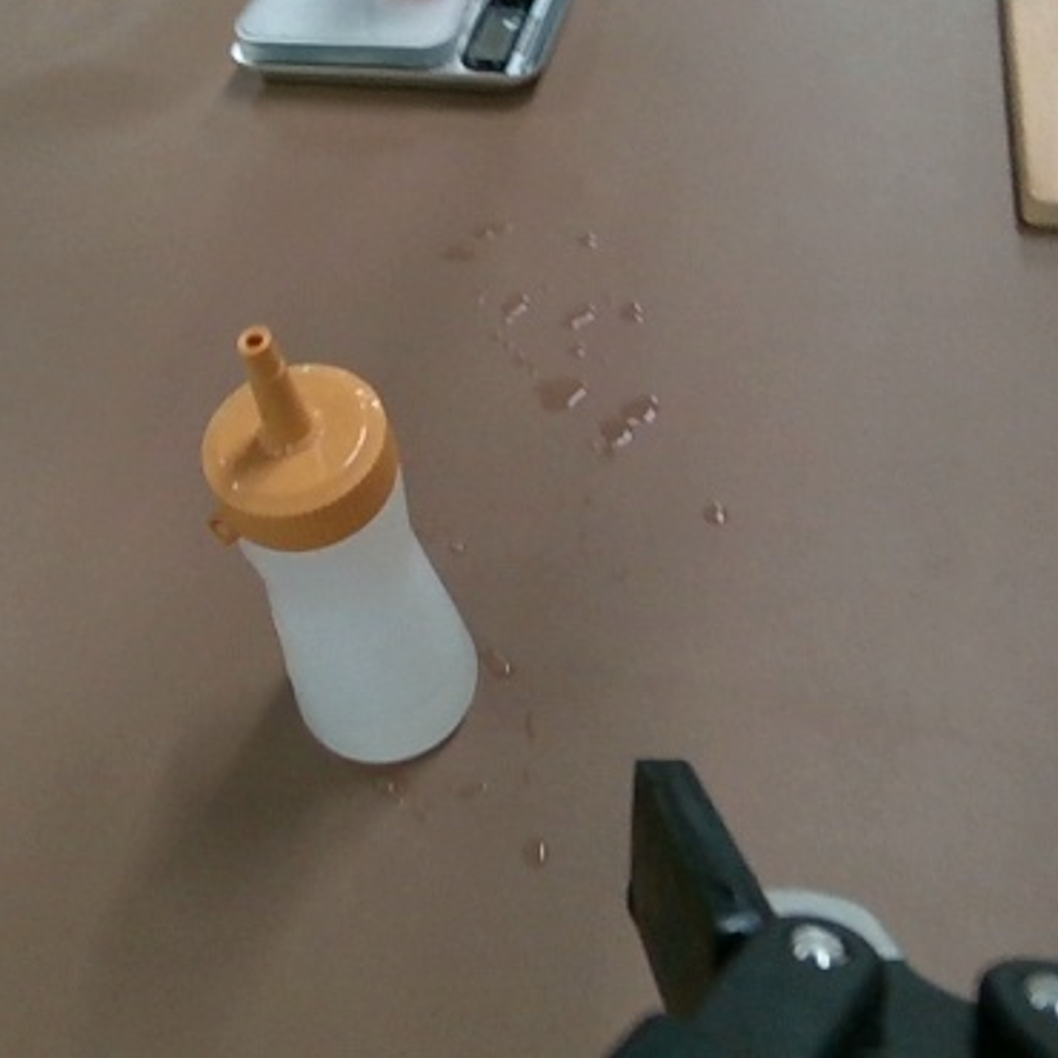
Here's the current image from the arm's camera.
The real width of the bottle is roughly 2 inches.
The estimated depth of the bottle from the camera is 11 inches.
A straight line from the bottle seen at (x=304, y=470) to the scale seen at (x=321, y=21) would be 19 inches long.
